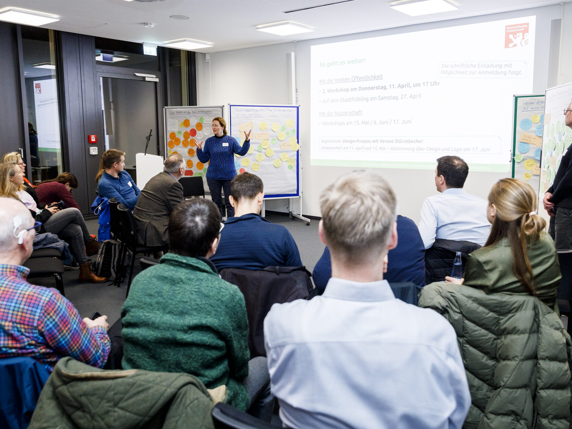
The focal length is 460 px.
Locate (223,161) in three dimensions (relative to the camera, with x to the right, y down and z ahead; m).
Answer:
(-0.84, -0.70, 6.21)

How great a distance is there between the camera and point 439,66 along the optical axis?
5.70 metres

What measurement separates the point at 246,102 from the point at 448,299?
266 inches

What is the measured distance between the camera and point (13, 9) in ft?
17.2

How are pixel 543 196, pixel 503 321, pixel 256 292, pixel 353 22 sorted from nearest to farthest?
pixel 503 321, pixel 256 292, pixel 543 196, pixel 353 22

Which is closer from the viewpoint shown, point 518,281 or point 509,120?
point 518,281

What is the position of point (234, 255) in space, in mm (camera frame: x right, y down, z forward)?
(-235, 184, 2096)

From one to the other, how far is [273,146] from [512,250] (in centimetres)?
549

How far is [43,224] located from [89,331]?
303 cm

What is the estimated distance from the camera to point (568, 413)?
1.49 m

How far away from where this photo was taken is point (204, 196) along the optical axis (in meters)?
7.21

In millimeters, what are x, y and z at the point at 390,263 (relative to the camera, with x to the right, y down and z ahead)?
(456, 214, 2026)

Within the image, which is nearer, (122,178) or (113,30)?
(122,178)

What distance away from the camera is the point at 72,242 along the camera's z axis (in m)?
4.16

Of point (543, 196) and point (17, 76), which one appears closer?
point (543, 196)

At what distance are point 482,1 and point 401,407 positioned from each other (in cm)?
503

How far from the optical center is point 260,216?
2.21m

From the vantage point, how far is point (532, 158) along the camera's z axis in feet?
15.8

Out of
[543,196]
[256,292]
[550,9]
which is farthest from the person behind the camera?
[550,9]

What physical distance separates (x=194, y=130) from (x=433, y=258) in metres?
5.41

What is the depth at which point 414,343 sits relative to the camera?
87cm

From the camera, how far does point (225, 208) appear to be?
685 cm

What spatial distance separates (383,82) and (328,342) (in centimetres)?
575
